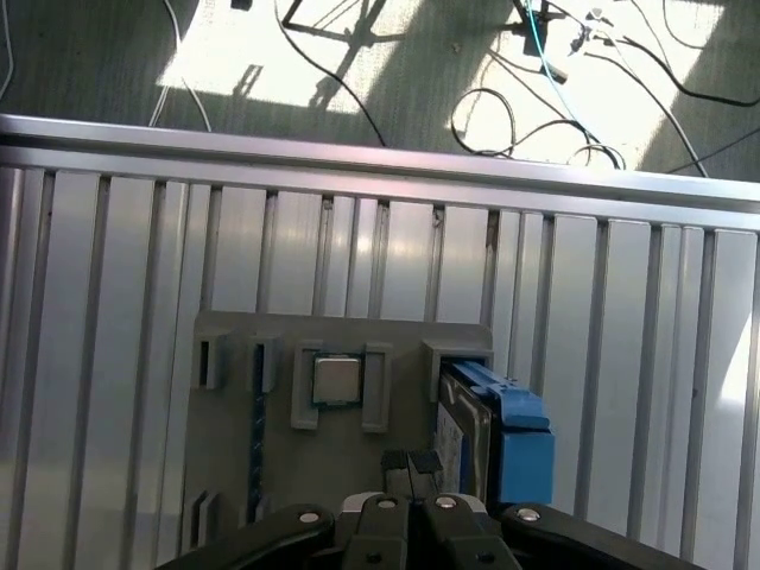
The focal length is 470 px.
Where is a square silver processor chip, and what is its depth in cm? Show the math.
Pixel: (336, 371)
Opposite edges: (336, 355), (336, 405)
Apparent size = 405 − 355 = 50 px
Actual size ≈ 3.4 cm
Distance = focal length × actual size ÷ apparent size = 470 × 3.4 ÷ 50 = 32.0 cm
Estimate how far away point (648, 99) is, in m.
1.208
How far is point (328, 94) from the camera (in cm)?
119.2
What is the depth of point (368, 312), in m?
0.336
